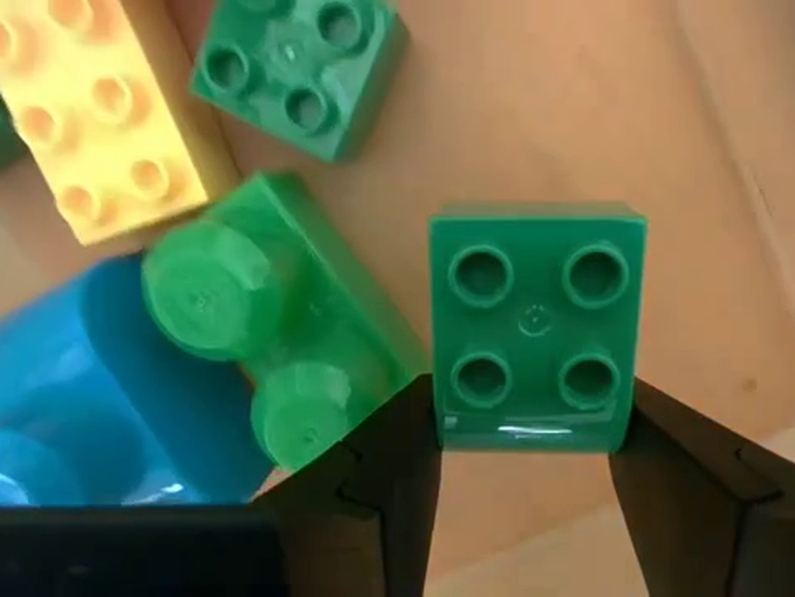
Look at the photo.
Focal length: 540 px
The breadth of the green brick at pixel 539,325 is about 0.031 m.
Looking through the camera, the green brick at pixel 539,325 is about 0.080 m away.
